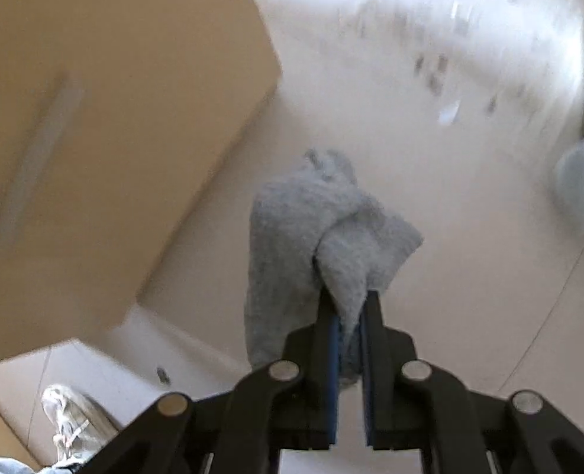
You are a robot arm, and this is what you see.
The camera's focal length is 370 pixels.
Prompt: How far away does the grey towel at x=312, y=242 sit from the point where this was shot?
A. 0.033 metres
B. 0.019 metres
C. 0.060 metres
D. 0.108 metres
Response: D

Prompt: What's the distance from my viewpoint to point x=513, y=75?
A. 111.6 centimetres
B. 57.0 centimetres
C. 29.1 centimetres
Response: C

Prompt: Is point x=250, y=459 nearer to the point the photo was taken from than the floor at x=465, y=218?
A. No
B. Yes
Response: B

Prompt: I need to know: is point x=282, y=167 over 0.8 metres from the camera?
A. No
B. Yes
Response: A

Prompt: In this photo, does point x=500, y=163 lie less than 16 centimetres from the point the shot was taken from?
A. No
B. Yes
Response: A

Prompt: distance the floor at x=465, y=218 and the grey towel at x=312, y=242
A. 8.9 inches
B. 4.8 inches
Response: A

